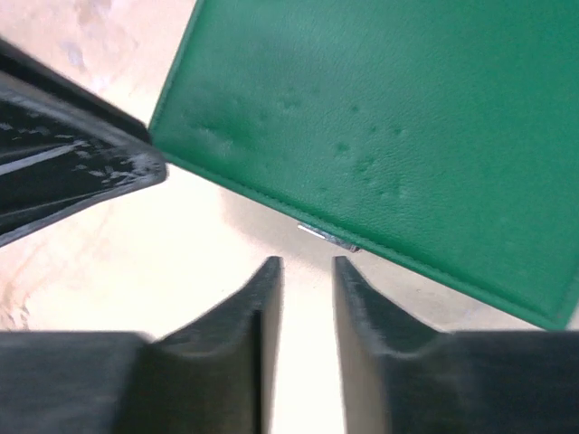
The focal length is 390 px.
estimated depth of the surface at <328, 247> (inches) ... 10.9
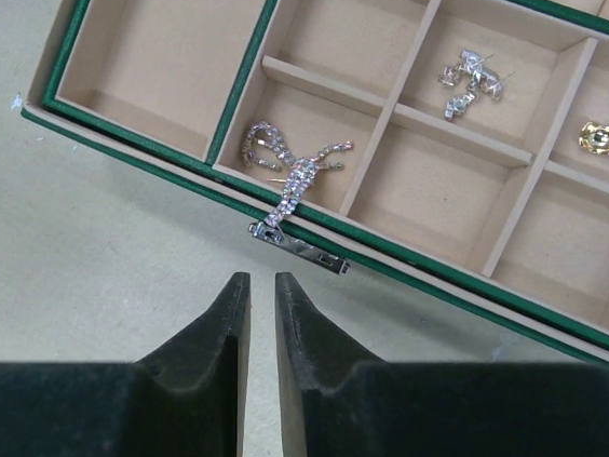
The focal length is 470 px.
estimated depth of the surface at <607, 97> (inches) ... 6.3
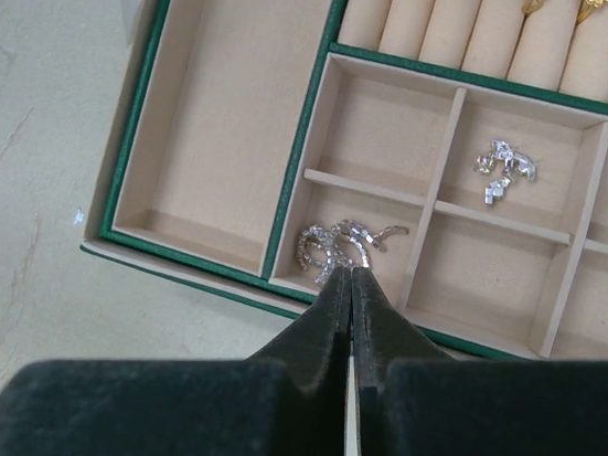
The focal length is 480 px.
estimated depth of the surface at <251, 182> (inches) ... 7.5
